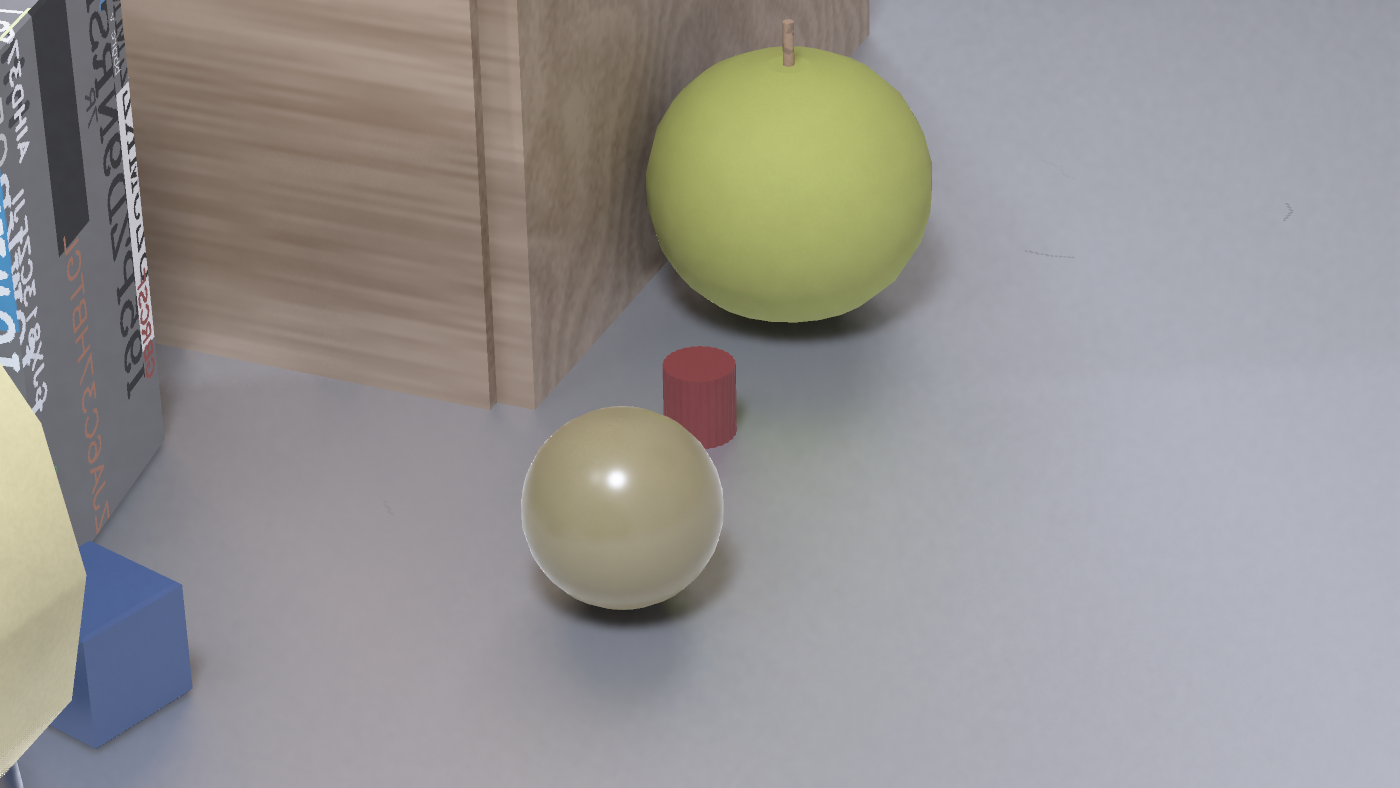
The spot at (x=636, y=567) lies at roughly 73.3 centimeters from the camera.
The depth of the spot at (x=965, y=81) is 96.1 centimeters.
Measured from the camera, the cap seen at (x=701, y=393) is 80.0 centimeters away.
The straight-line distance between the spot at (x=636, y=567) and the cap seen at (x=701, y=393) is 7.6 centimeters.
When the spot at (x=491, y=248) and the spot at (x=7, y=677) are compared by camera distance, the farther is the spot at (x=491, y=248).
The ball seen at (x=622, y=508) appears at a camera distance of 72.9 centimeters.
The distance of the spot at (x=965, y=81) from the ball seen at (x=622, y=508) is about 26.5 centimeters.
